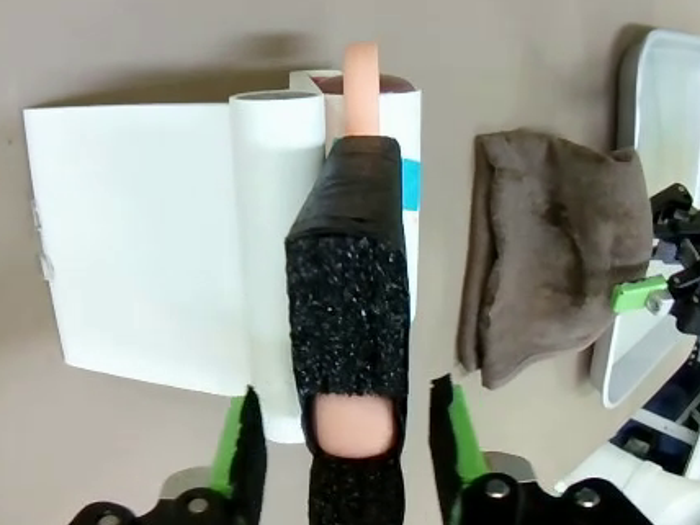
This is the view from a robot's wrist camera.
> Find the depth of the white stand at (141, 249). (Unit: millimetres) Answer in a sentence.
The white stand at (141, 249) appears at a camera distance of 185 mm.
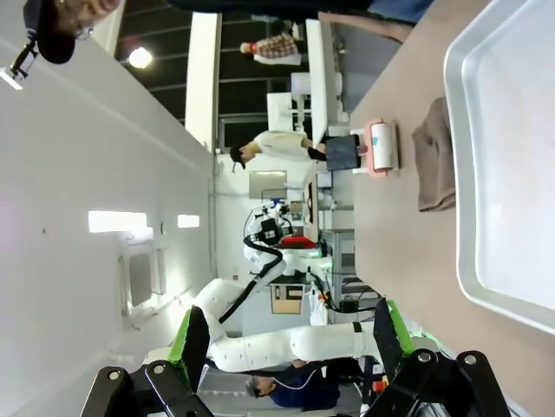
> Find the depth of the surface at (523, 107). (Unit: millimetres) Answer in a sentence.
The surface at (523, 107) appears at a camera distance of 267 mm.
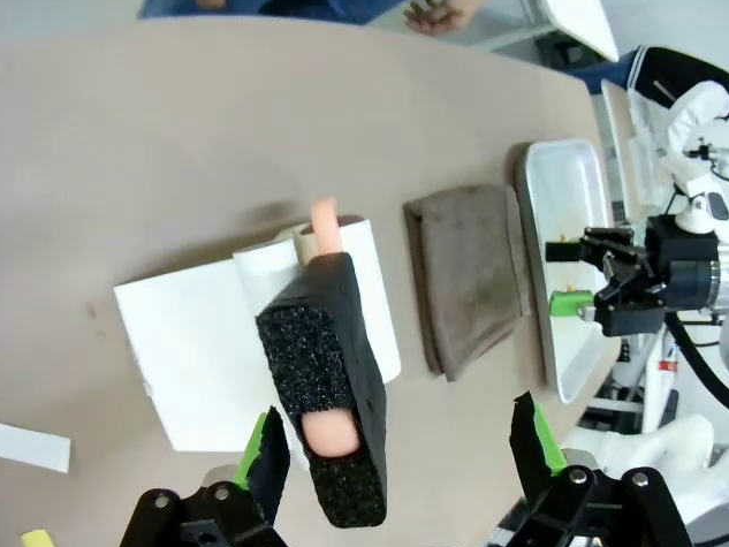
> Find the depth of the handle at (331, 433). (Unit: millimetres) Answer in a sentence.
The handle at (331, 433) appears at a camera distance of 112 mm.
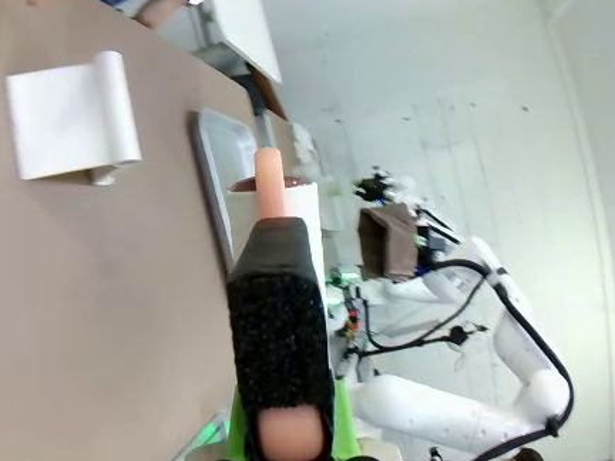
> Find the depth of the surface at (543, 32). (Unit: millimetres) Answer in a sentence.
The surface at (543, 32) appears at a camera distance of 3580 mm.
